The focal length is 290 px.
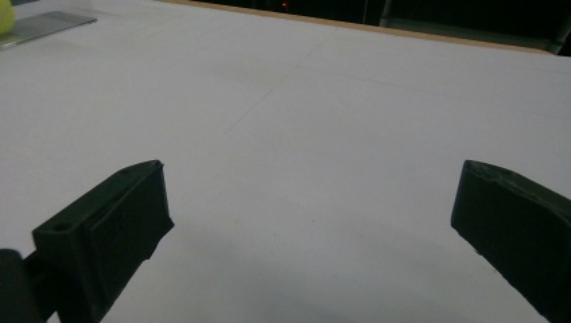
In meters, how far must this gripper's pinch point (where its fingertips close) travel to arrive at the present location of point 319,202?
0.060

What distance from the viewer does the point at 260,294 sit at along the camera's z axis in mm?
129

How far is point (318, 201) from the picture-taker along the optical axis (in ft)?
0.557

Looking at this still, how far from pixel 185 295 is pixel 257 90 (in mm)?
187

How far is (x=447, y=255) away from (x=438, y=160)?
7.6cm

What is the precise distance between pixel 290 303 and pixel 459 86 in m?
0.265

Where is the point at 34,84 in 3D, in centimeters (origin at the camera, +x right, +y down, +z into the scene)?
(-23.4, -7.2, 27.1)

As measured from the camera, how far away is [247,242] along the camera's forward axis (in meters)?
0.148

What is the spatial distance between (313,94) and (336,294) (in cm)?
17.9

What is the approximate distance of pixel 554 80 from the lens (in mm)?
298

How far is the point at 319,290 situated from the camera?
0.131m

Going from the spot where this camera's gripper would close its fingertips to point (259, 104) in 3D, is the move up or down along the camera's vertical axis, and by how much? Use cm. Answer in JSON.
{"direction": "up", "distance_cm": 5.5}

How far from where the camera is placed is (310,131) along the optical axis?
0.729 ft

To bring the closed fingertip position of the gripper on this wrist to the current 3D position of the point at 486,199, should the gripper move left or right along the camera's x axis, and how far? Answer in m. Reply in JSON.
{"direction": "right", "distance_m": 0.045}

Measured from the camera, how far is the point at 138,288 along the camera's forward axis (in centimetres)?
13.0

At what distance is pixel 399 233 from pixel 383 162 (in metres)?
0.057

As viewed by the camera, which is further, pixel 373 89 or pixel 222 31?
pixel 222 31

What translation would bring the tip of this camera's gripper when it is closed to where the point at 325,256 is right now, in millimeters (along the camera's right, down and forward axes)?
(11, 40, 31)

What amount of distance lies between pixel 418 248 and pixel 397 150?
8.0cm

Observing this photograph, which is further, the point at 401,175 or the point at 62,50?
the point at 62,50

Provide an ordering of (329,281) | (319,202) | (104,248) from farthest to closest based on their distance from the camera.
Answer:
1. (319,202)
2. (329,281)
3. (104,248)

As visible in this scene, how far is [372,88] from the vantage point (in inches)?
10.86

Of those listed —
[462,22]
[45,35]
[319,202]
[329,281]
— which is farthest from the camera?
[462,22]

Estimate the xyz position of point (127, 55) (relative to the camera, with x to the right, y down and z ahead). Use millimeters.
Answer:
(-176, -118, 324)

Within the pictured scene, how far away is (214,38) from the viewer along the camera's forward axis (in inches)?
14.55

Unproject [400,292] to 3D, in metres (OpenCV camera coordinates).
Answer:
(0.052, 0.059, 0.130)

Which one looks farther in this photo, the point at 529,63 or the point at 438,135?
the point at 529,63
